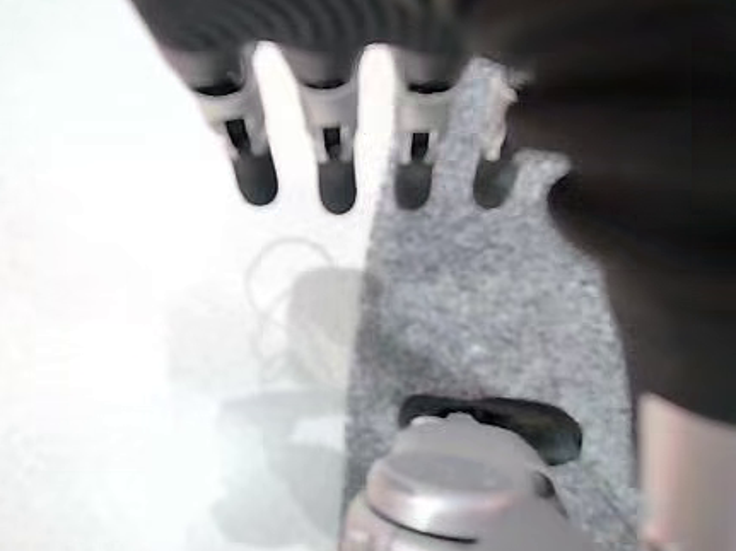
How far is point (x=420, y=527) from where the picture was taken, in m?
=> 0.235
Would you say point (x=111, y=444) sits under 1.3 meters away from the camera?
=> yes
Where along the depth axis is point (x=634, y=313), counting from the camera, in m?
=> 0.056
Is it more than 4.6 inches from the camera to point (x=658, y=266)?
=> no
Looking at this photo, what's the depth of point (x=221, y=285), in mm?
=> 635
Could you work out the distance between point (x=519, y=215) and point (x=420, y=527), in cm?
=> 44.3
